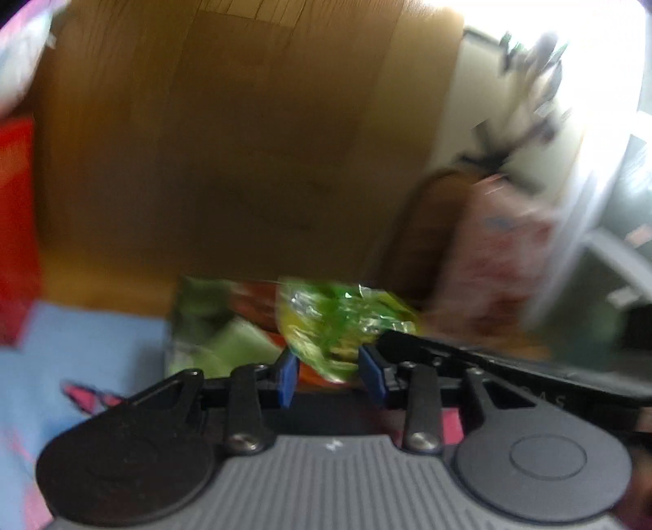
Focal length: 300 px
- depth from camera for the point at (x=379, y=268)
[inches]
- approx. 16.0 in
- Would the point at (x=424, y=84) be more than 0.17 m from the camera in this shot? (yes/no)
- yes
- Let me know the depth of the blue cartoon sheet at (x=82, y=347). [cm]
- approx. 20.9 cm
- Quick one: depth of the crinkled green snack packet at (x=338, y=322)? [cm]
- approx. 25.1 cm
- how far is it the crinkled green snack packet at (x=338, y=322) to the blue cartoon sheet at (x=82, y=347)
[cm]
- approx. 24.8 cm
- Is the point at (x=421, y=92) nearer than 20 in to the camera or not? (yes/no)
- yes
